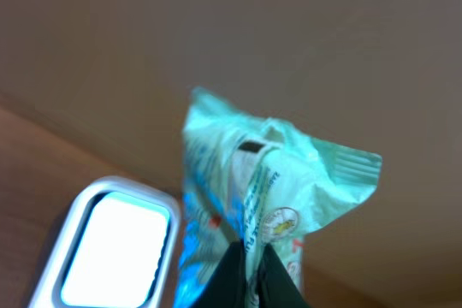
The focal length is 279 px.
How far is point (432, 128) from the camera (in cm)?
28.1
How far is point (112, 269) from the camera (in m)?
0.213
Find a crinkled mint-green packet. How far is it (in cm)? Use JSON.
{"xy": [262, 179], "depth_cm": 8.9}
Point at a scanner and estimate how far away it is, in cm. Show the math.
Pixel: (108, 248)
Endpoints: (56, 237), (169, 267)
Apparent size = √((169 − 56)² + (267 − 237)²) = 117 px
Real size ≈ 9.0 cm
Depth = focal length × real size ÷ apparent size = 279 × 9.0 ÷ 117 = 21.5 cm
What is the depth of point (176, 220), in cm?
25.7
